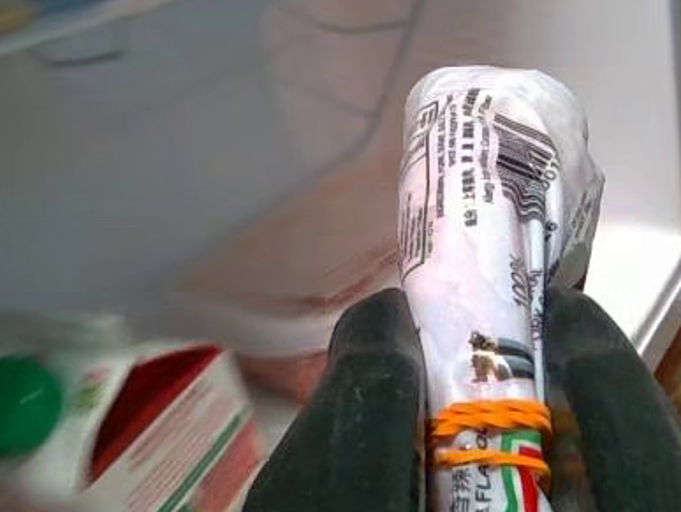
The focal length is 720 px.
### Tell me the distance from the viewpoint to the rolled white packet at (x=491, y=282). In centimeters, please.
approximately 8.3 centimeters

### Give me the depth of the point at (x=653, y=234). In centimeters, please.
approximately 37.0 centimeters

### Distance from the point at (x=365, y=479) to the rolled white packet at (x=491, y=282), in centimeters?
approximately 3.2 centimeters

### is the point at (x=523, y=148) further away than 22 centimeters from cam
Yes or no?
no

